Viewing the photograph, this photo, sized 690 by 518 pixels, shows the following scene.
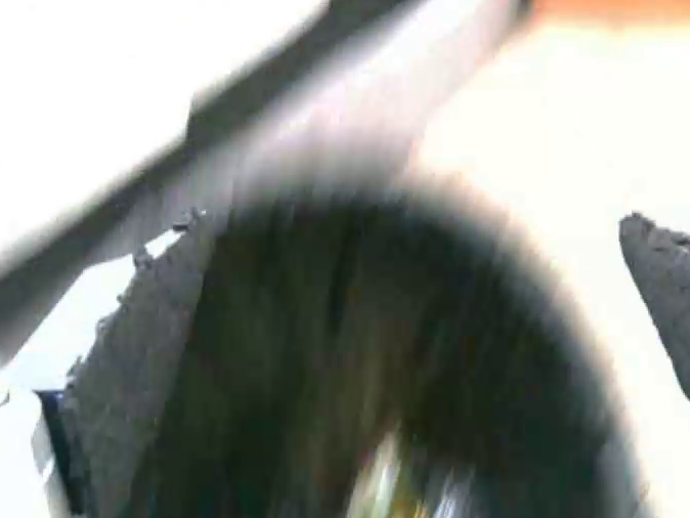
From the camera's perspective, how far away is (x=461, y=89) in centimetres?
108.5

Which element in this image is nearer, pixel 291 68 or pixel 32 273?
pixel 32 273

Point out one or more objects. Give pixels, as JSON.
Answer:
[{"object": "blurred yellow wrapper", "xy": [388, 501]}, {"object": "bin", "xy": [348, 321]}]

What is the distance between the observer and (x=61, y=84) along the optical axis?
1.624ft

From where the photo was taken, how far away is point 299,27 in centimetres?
76.4

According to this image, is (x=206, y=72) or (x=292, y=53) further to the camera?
(x=292, y=53)

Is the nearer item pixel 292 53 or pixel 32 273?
pixel 32 273

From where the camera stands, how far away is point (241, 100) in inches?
28.79

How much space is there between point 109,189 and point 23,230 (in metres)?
0.119

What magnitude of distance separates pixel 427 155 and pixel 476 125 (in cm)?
12.4

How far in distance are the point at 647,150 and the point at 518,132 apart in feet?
0.751

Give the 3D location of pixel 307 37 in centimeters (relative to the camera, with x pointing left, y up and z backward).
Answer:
(5.9, 26.8, -79.3)

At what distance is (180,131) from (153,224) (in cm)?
10.1

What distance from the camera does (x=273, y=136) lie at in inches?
31.06

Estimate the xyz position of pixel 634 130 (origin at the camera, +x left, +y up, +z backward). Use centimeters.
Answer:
(-53.1, 17.7, -87.0)

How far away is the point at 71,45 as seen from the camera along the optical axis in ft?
1.630

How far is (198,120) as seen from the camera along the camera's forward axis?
673mm

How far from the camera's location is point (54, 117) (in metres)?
0.496
